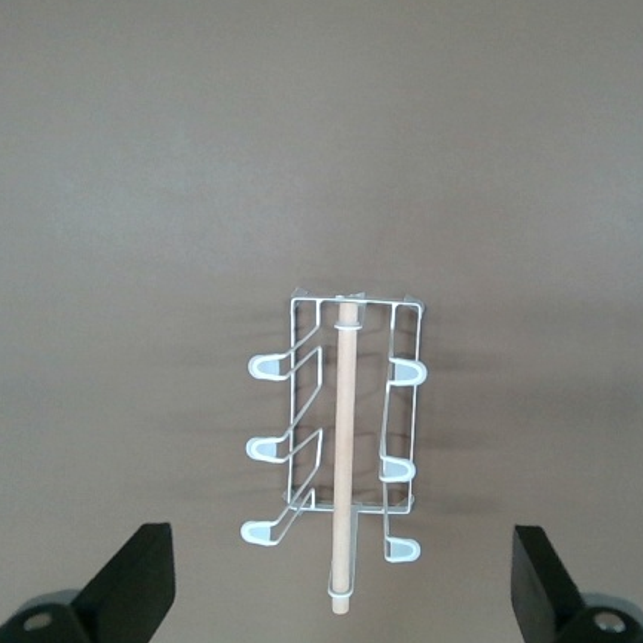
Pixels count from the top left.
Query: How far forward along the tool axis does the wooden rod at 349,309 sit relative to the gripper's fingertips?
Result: roughly 261mm
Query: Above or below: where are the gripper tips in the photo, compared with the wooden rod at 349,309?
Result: below
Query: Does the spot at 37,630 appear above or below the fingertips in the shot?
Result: below
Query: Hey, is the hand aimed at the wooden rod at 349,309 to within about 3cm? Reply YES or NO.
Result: NO
